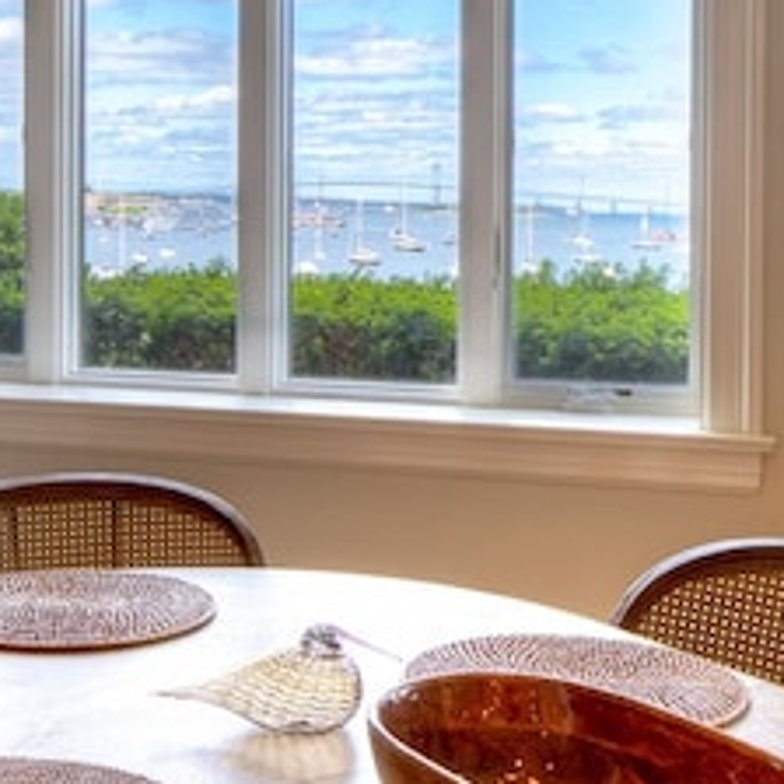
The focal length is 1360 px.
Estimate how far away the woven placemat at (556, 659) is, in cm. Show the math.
Endpoints: (418, 653), (750, 702)
Physical size: about 38.9 cm
Size in pixels = sqrt((750 - 418)^2 + (702 - 653)^2) = 336 px
Depth = focal length * physical size / size in pixels = 1360 * 38.9 / 336 = 157.5 cm
